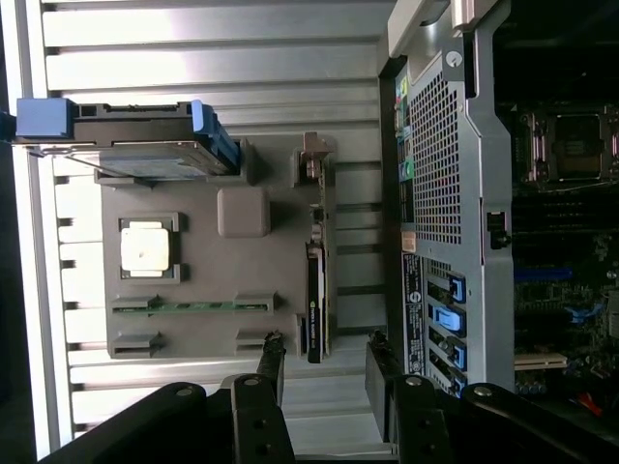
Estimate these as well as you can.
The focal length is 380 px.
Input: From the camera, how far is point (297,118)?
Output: 36 centimeters.
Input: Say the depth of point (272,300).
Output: 34 centimeters.
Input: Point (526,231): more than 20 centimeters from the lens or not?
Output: Yes.
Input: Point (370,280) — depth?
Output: 37 centimeters.
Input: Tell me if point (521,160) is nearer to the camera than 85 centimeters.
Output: Yes.
